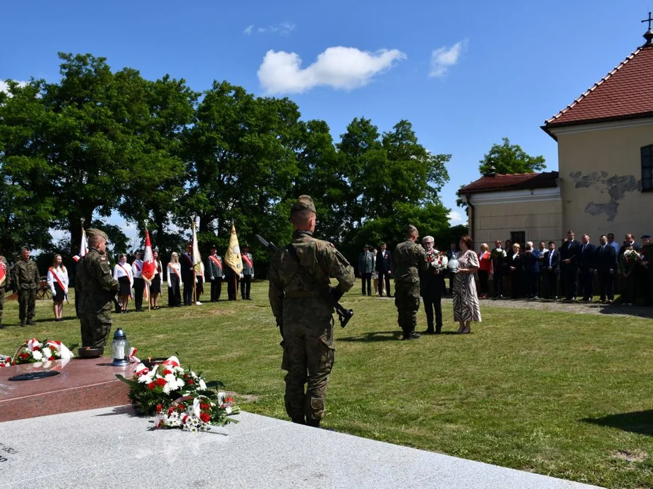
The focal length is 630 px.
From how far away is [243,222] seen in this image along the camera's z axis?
44644mm

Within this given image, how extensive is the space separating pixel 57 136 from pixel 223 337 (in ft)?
90.9

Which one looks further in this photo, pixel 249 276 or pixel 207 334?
pixel 249 276

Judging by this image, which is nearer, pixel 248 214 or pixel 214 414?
pixel 214 414

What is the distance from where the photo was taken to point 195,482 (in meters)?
3.88

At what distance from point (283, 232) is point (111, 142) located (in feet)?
47.9

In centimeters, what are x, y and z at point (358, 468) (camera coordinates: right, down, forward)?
(21, 146, 408)

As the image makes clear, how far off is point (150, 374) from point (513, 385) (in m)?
4.50

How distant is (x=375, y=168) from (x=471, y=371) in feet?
156

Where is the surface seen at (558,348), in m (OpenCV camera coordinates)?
(3.91, 1.75, 10.61)

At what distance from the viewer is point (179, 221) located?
45.3 metres

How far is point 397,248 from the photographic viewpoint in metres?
12.1

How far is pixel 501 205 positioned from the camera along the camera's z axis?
1019 inches

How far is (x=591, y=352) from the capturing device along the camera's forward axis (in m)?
10.1

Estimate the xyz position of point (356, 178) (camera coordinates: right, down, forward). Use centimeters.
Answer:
(276, -599, 5737)

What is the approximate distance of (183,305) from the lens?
21.6 metres

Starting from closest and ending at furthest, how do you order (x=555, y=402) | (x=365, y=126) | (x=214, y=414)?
(x=214, y=414) → (x=555, y=402) → (x=365, y=126)

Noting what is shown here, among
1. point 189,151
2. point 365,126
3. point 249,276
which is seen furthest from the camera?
point 365,126

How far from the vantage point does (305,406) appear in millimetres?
5960

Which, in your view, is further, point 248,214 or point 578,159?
point 248,214

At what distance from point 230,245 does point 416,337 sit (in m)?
12.4

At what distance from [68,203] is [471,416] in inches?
1397

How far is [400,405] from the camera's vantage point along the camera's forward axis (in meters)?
7.03
